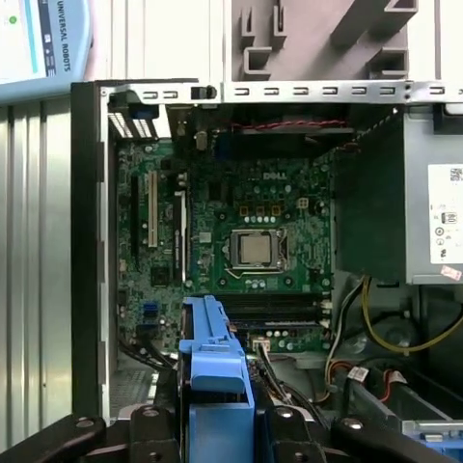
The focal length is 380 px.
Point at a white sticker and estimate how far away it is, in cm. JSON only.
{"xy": [455, 187], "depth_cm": 29.5}
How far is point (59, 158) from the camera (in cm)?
45.9
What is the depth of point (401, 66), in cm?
41.3
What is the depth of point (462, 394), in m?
0.367
